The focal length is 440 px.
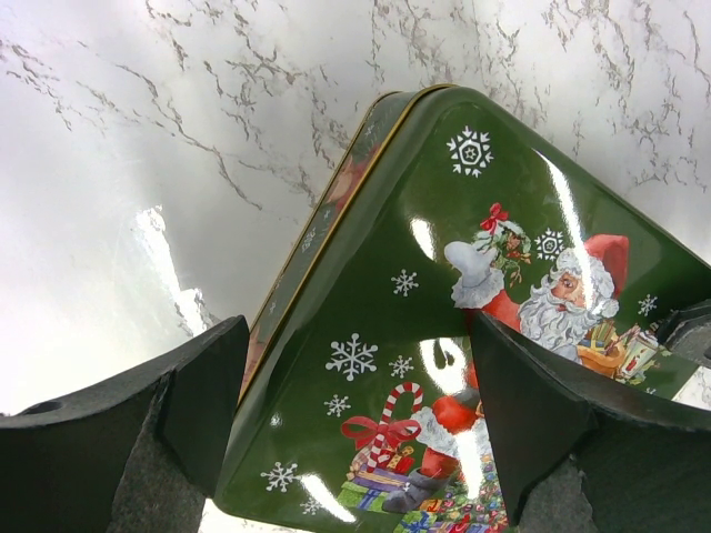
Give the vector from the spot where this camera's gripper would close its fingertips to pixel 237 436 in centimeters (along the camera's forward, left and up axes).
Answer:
(0.0, 4.1, -4.0)

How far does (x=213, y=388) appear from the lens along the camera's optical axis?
0.114 m

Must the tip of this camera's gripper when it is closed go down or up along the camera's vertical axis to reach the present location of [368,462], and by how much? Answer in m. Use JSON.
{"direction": "down", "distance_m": 0.054}

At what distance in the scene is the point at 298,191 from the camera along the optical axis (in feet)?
0.604

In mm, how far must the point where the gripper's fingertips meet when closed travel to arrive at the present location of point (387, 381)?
23

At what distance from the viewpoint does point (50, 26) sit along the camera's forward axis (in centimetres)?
14.3

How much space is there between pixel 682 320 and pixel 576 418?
12.1 cm

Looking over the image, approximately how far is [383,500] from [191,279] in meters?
0.119

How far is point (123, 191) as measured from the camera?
16.5cm

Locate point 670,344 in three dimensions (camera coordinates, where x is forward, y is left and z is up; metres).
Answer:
(0.162, -0.116, -0.029)

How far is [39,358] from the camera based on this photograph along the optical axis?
17.8 cm

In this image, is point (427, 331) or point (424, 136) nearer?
point (424, 136)

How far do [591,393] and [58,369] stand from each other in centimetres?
19.9

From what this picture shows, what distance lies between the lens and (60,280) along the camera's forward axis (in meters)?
0.170

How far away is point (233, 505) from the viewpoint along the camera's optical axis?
0.154m

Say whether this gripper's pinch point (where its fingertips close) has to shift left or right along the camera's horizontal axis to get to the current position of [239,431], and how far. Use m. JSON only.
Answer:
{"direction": "left", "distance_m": 0.041}

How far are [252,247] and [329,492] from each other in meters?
0.102

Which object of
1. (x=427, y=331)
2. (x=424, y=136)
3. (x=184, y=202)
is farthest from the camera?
(x=184, y=202)

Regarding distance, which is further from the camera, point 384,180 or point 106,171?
point 106,171

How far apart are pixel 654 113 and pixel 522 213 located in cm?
13.9

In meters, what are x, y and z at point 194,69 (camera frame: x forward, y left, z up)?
(0.158, 0.061, 0.073)

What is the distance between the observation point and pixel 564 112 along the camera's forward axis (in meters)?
0.206

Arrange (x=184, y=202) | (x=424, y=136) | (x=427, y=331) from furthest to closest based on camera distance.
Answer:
(x=184, y=202), (x=427, y=331), (x=424, y=136)

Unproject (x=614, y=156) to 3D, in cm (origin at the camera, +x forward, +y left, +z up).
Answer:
(22.2, -13.0, 5.8)

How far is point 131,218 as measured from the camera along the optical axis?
0.170 meters

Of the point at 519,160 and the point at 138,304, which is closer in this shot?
the point at 519,160
